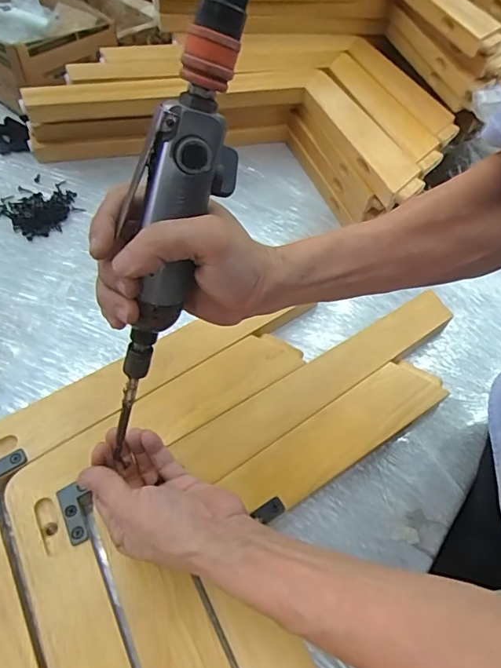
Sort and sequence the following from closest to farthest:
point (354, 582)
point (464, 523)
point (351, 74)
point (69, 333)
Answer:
point (354, 582) < point (464, 523) < point (69, 333) < point (351, 74)

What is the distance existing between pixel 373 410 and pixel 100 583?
0.29 metres

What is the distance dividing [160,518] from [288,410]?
0.20 meters

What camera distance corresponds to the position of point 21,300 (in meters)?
0.57

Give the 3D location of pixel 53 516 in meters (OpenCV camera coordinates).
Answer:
(-0.168, 0.154, 0.430)

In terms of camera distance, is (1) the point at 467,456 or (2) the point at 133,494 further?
(1) the point at 467,456

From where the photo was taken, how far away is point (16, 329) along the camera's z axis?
0.55 metres

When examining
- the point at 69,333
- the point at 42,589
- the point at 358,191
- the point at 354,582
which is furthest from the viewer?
the point at 358,191

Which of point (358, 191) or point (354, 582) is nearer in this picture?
point (354, 582)

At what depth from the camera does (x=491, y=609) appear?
0.26m

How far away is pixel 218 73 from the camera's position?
0.23 metres

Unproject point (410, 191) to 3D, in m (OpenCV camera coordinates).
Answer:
(0.199, -0.179, 0.587)

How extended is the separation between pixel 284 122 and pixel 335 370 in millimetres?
459

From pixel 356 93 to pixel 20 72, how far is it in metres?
0.51

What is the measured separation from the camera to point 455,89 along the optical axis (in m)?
0.67

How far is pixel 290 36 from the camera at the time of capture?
0.76 m

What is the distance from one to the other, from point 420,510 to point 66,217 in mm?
558

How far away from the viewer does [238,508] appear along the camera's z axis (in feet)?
1.14

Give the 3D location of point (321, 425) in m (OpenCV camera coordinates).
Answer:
(0.071, 0.090, 0.491)

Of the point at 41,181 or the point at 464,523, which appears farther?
the point at 41,181

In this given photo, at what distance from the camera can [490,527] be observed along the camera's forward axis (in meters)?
0.48

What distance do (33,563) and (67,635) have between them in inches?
2.40

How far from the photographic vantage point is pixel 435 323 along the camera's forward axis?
0.57 metres
